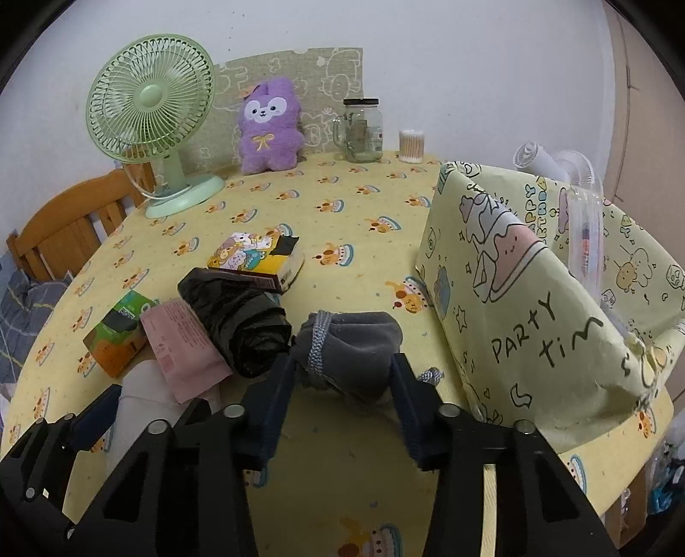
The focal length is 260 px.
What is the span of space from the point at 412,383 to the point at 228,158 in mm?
658

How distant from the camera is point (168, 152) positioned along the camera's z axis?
31.1 cm

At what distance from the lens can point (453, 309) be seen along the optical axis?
0.138m

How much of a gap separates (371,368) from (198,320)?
12.6cm

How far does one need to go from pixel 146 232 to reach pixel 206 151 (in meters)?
0.315

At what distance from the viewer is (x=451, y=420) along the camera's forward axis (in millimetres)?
68

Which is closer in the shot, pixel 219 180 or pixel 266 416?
pixel 266 416

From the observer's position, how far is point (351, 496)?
98mm

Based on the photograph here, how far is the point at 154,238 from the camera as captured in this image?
1.028 ft

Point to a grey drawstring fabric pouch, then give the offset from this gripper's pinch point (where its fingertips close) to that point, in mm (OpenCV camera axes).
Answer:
(351, 347), offset (4, -12, -11)

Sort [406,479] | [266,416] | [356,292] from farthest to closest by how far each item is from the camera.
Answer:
[356,292] → [406,479] → [266,416]

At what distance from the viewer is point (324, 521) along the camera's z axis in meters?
0.089

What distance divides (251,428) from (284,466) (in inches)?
2.42

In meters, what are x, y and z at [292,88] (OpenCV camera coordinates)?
(-0.103, -0.437, 0.432)

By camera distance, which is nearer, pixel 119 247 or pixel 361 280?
pixel 361 280

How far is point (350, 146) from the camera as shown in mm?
483

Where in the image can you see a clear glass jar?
[362, 131]

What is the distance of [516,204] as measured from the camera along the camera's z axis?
0.151m

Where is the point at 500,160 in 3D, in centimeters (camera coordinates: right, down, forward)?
(48.4, -40.2, 61.8)
